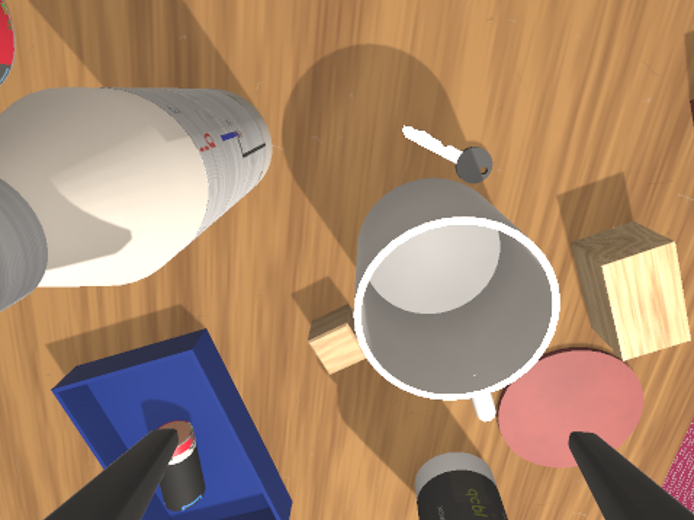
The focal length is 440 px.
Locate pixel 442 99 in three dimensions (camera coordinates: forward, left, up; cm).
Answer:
(21.9, -4.9, 8.3)

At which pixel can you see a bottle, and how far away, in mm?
[70, 198], 96 mm

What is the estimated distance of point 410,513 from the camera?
12.81 inches

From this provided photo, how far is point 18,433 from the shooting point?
1.018ft

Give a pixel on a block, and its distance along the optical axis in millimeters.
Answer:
(336, 339), 244 millimeters

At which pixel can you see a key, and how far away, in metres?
[463, 159], 0.226 metres

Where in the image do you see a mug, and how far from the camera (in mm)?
[450, 294], 255 mm

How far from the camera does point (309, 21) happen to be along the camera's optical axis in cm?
20.8

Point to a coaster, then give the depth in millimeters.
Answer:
(569,404), 280 millimeters

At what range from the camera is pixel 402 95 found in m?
0.219

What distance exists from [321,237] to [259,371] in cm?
10.0

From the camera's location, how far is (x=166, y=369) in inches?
11.14

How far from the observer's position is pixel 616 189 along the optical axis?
0.232 m

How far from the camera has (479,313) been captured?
0.785 ft

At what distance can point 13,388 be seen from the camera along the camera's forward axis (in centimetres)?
29.6

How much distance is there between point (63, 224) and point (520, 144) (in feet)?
0.682

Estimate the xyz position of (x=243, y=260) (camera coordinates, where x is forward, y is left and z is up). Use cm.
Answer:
(25.7, 6.0, 0.0)

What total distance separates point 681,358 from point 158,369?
33.0cm
